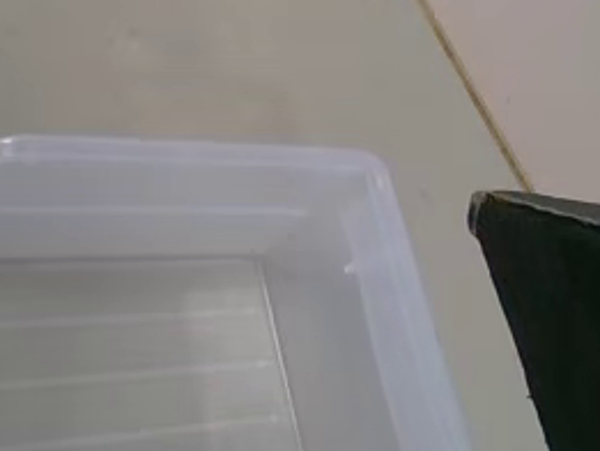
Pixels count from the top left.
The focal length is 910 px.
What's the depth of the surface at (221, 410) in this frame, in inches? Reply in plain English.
The surface at (221, 410) lies at roughly 7.8 inches from the camera.

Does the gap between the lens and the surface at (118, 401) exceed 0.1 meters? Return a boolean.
True

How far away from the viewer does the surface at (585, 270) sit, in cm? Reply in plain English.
Measured from the camera, the surface at (585, 270) is 8.8 centimeters away.

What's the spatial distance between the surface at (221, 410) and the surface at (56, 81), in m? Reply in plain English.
The real-world distance between the surface at (221, 410) and the surface at (56, 81) is approximately 0.085 meters.

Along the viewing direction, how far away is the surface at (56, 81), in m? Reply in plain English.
The distance from the camera to the surface at (56, 81) is 0.209 meters.

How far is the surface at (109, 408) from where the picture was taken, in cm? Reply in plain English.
The camera sees the surface at (109, 408) at a depth of 18.5 centimeters.

